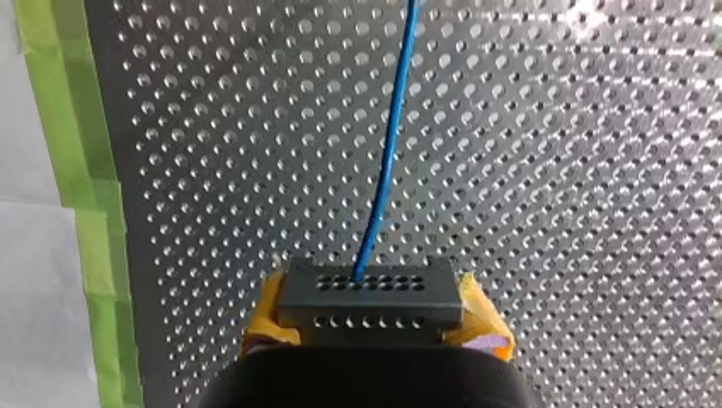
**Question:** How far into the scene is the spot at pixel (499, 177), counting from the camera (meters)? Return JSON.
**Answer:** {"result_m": 0.401}

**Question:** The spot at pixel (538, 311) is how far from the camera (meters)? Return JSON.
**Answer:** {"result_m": 0.450}

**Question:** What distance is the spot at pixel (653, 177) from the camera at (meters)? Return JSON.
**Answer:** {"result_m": 0.398}

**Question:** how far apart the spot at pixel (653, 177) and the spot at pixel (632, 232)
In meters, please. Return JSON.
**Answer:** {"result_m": 0.047}

